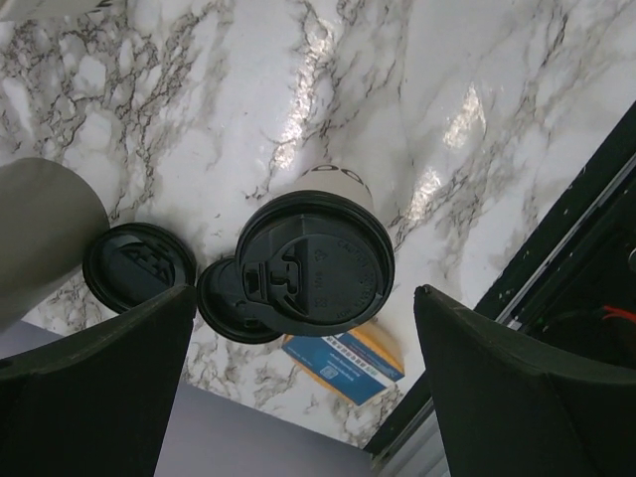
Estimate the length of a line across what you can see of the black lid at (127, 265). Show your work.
True size ~ 9.4 cm
Edge pixels: (87, 282), (183, 244)
Apparent size = sqrt((183 - 87)**2 + (282 - 244)**2) = 103 px
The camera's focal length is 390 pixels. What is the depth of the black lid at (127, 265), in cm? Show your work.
Depth = focal length * true size / apparent size = 390 * 9.4 / 103 = 35.6 cm
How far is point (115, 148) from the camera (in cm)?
31.6
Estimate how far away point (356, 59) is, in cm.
26.4
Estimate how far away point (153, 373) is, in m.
0.112
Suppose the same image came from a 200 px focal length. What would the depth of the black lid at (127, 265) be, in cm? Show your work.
Depth = focal length * true size / apparent size = 200 * 9.4 / 103 = 18.3 cm
